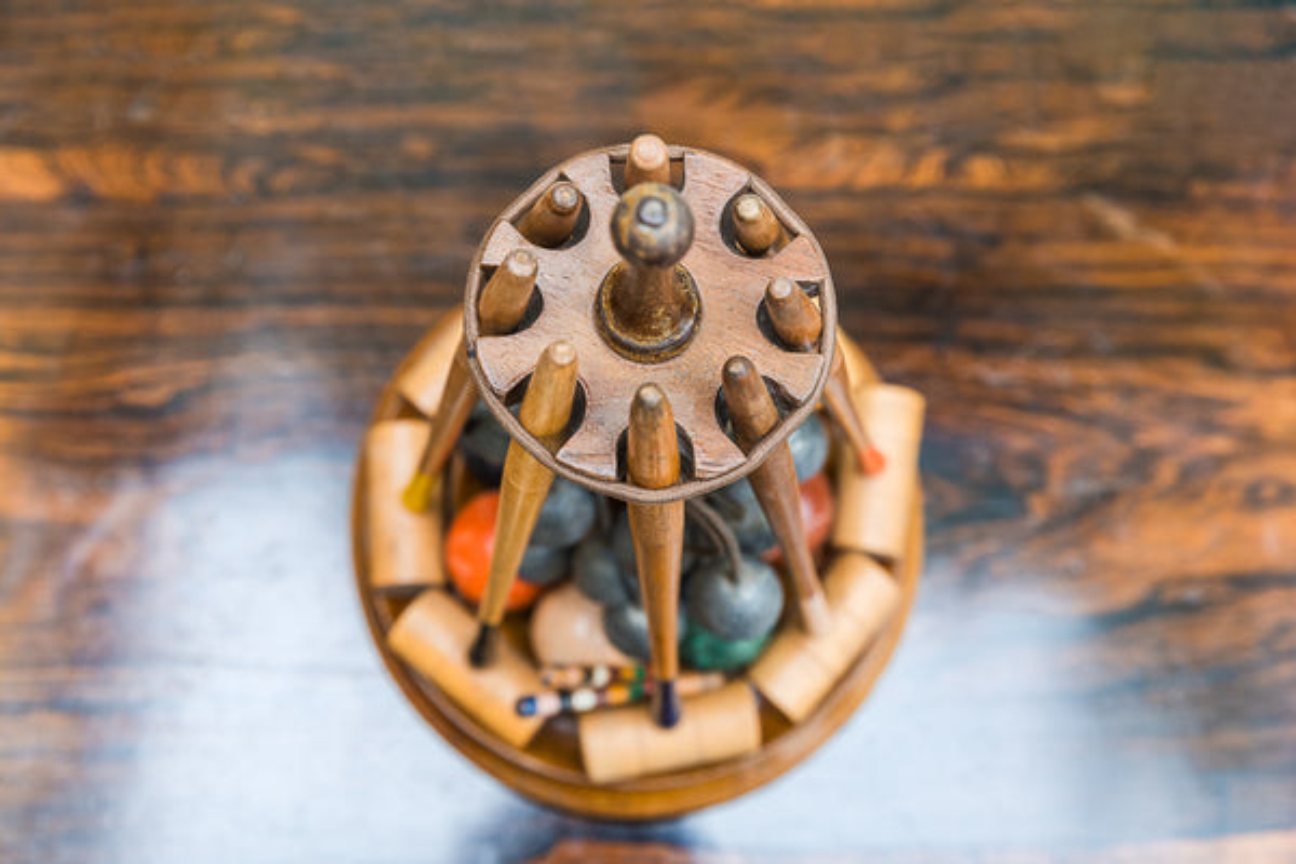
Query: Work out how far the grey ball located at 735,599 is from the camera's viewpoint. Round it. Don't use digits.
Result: forty-four centimetres
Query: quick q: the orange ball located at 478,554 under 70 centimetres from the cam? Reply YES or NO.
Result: YES
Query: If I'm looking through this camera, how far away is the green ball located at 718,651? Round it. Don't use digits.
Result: forty-seven centimetres
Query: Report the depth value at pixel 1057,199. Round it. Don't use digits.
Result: sixty-two centimetres
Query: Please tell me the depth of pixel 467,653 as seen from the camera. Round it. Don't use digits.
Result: forty-seven centimetres
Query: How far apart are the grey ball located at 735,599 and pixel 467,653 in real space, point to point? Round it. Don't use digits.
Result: nine centimetres
